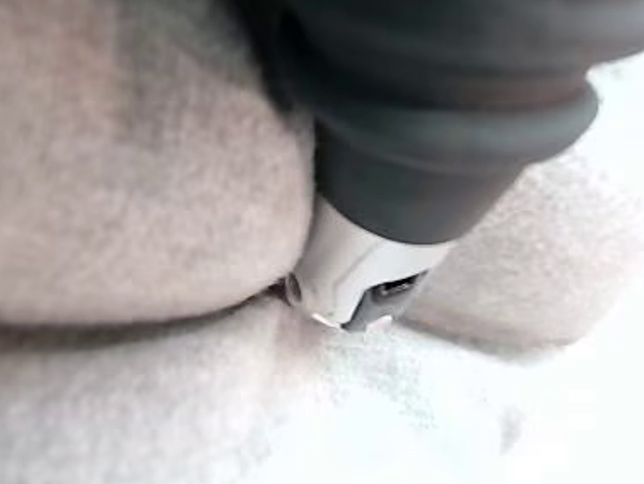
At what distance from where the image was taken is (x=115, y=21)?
2.32 inches

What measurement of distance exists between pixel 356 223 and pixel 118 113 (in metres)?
0.038

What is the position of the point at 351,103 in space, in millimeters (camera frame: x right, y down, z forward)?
(3, -17, 61)

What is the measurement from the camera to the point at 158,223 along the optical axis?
67mm

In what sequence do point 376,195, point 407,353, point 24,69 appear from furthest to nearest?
point 407,353
point 376,195
point 24,69

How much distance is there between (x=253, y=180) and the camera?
73mm

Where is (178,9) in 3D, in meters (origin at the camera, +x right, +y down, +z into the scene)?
(-0.019, -0.031, 0.065)

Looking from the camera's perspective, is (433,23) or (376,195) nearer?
(433,23)

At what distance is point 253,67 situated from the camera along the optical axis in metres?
0.071

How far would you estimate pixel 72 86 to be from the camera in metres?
0.056

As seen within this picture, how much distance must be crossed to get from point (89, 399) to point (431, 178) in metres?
0.055

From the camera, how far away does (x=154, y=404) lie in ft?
0.251

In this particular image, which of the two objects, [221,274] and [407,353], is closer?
[221,274]

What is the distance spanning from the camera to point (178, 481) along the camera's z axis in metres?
0.076

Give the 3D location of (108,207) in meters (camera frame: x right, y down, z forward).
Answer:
(-0.027, -0.004, 0.062)

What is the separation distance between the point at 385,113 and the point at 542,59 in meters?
0.017

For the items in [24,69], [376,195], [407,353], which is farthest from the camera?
[407,353]

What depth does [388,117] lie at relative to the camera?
0.061m

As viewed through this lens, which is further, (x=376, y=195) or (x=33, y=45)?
(x=376, y=195)

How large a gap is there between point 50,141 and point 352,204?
4.3cm

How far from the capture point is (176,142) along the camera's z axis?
0.214 ft

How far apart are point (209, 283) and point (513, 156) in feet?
0.148
